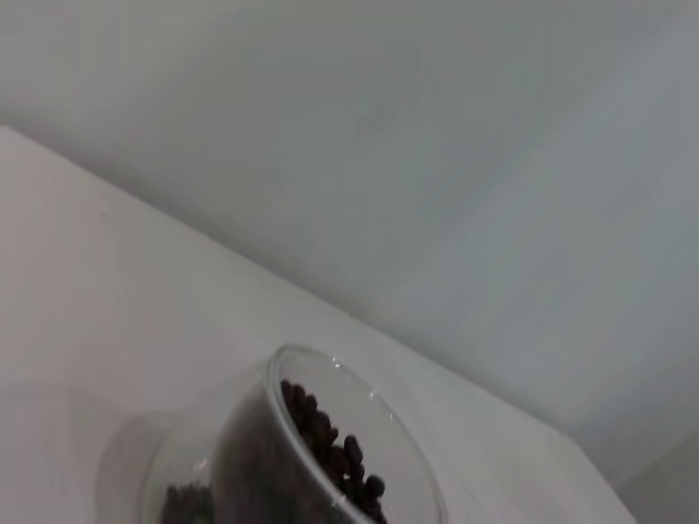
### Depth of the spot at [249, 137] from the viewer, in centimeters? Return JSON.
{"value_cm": 45.3}

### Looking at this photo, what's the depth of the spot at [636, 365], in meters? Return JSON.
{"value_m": 0.878}

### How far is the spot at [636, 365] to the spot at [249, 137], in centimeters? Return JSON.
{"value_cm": 65.5}

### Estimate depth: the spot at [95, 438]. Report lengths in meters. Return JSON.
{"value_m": 0.250}

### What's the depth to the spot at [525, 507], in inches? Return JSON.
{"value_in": 22.2}

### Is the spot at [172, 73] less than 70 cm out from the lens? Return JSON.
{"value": true}

